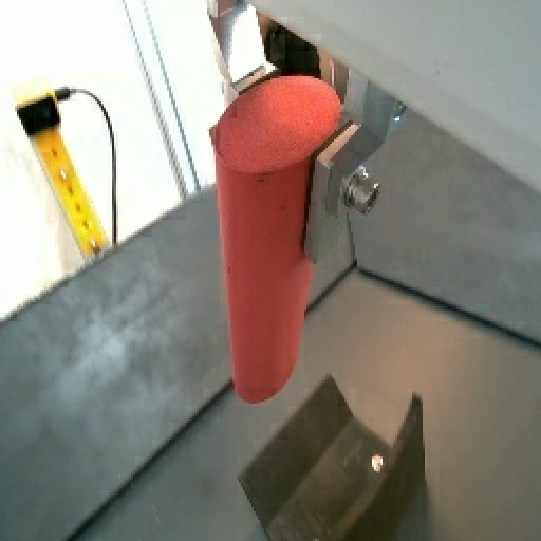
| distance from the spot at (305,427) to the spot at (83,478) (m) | 0.245 |
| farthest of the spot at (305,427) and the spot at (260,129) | spot at (305,427) |
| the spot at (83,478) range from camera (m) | 0.356 |
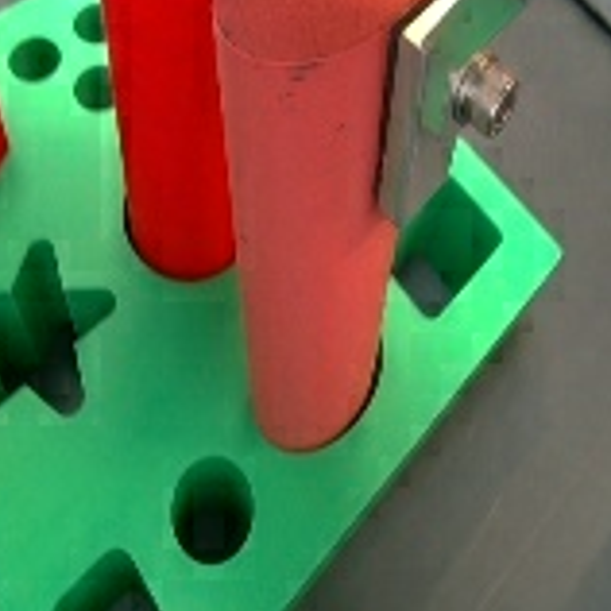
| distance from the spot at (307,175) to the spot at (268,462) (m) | 0.099 |
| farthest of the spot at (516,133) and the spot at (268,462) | spot at (516,133) |
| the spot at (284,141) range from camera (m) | 0.129 |
